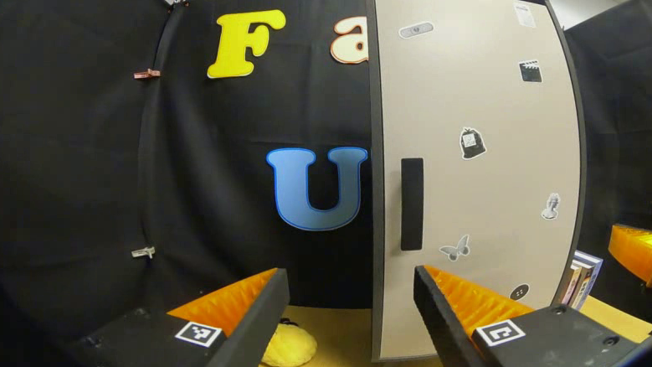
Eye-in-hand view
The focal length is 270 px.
- What's the distance from my viewpoint to the surface at x=457, y=47?
A: 0.09 meters
B: 0.32 meters
C: 0.21 meters
D: 0.13 meters
- B
- Distance of the surface at x=486, y=250 from the lens?
A: 1.25 meters
B: 2.37 meters
C: 0.34 meters
D: 0.65 meters
- C
- need distance the surface at x=154, y=42 to the surface at x=353, y=45
A: 3.74 meters
B: 1.74 meters
C: 0.38 meters
D: 0.81 meters
- D
